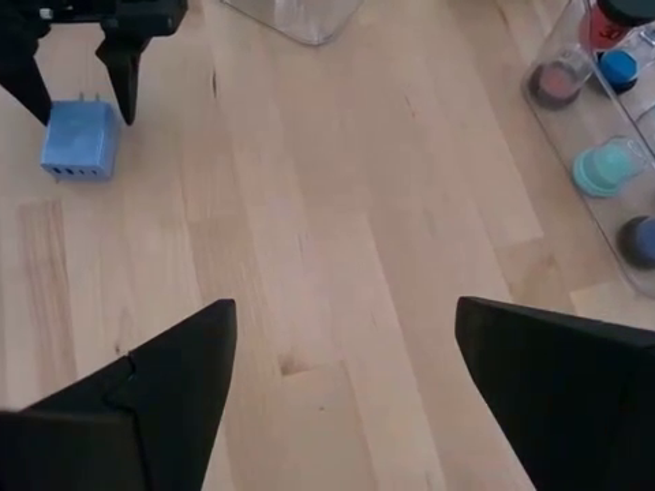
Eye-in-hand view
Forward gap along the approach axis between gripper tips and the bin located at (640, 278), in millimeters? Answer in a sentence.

In the pointing direction, the distance still to close between the jaws and the bin located at (640, 278) is 231 mm.

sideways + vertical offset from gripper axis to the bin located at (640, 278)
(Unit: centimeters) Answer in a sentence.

The in-plane displacement from the gripper axis to the bin located at (640, 278) amounts to 25.8 cm to the right and 9.7 cm down.

